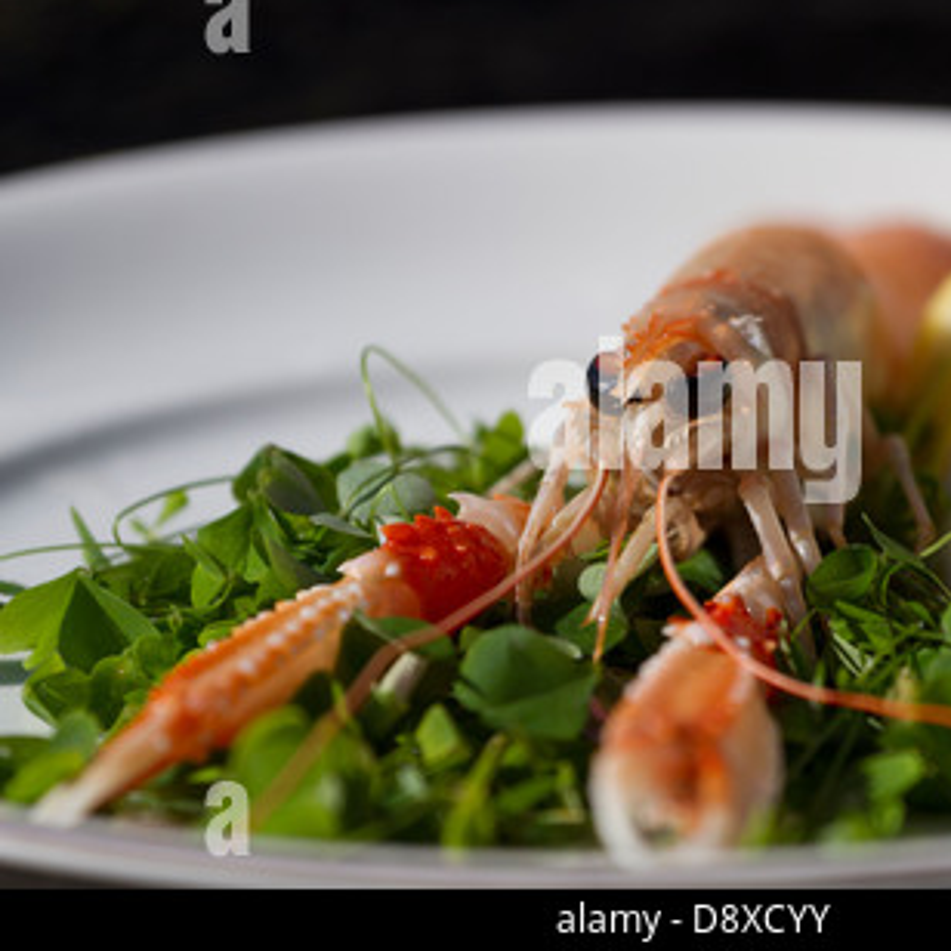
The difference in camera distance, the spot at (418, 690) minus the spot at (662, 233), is -19 centimetres.
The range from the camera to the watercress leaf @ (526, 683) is 29 centimetres.
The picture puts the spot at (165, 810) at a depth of 28 centimetres.
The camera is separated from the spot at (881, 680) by 30 centimetres.
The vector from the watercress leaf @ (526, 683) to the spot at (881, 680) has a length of 4 centimetres.
